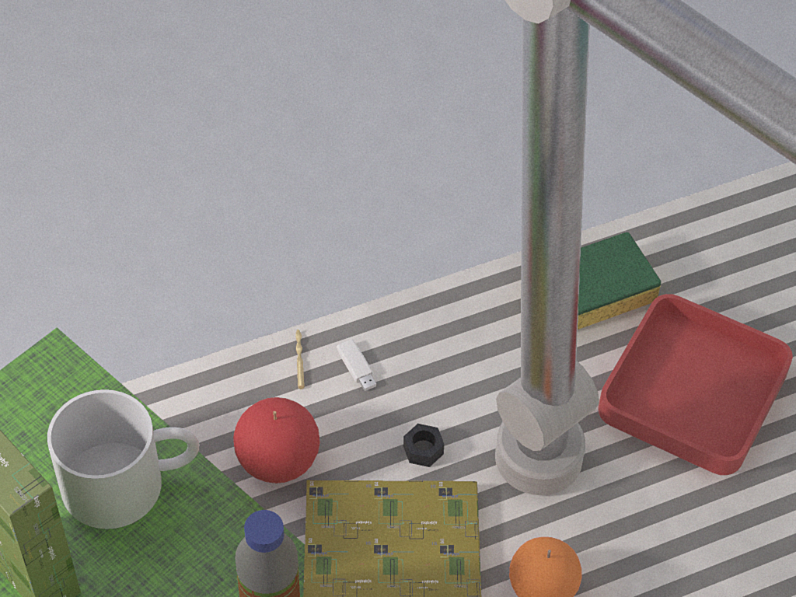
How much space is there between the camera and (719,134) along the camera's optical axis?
3063mm

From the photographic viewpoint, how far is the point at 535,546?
1.460m

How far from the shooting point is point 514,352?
64.59 inches

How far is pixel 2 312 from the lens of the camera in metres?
2.809

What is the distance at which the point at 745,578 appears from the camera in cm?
150.5

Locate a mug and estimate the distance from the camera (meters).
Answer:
[107, 448], 1.566 meters

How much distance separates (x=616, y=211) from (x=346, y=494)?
151.6 cm

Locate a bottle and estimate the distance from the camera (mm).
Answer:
(267, 559), 1360 mm

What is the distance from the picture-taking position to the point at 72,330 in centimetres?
279.1

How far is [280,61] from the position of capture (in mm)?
3149

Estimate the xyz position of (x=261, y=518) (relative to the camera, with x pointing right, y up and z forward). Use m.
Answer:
(-0.105, -0.168, 1.355)

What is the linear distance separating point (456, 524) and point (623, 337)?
26.3 cm

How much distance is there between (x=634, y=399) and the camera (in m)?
1.608

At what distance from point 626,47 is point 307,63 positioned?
2.050m

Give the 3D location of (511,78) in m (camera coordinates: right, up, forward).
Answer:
(0.202, 0.390, 3.134)

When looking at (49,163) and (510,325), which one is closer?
(510,325)

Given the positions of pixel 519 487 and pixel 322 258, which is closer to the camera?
pixel 519 487

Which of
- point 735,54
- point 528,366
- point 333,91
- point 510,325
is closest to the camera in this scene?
point 735,54

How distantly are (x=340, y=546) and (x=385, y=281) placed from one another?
1.379 meters
